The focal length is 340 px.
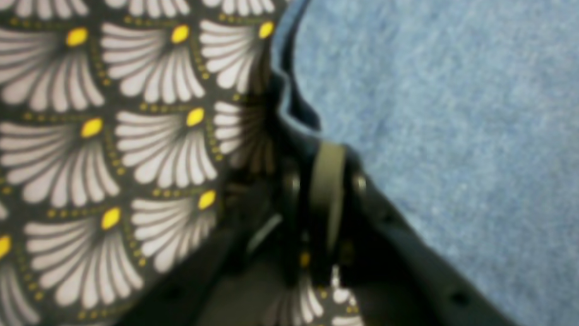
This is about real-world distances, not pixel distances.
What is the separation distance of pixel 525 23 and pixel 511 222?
0.09 m

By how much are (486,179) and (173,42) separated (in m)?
0.13

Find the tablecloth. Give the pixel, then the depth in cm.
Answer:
(61, 148), 10.1 cm

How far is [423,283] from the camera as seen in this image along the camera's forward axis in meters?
0.06

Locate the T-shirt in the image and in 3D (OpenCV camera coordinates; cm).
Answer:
[522, 134], at (10.5, -1.3, 14.8)

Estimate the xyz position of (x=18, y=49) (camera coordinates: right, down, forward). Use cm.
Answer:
(-7.5, -3.1, 10.2)

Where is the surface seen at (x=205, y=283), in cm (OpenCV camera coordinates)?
(-1.6, 2.3, 6.4)

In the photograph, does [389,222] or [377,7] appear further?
[377,7]

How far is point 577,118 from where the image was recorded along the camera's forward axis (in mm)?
159

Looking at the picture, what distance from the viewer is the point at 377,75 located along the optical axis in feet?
0.43

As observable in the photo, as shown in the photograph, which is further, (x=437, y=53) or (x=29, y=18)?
(x=437, y=53)

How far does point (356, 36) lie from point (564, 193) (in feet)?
0.40

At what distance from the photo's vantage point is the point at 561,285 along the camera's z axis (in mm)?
145

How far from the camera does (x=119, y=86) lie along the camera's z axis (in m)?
0.11

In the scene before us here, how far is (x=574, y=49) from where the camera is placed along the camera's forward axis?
16.4cm

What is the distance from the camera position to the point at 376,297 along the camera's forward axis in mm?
80

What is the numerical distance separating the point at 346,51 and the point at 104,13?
0.258 ft

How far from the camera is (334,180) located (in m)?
0.10
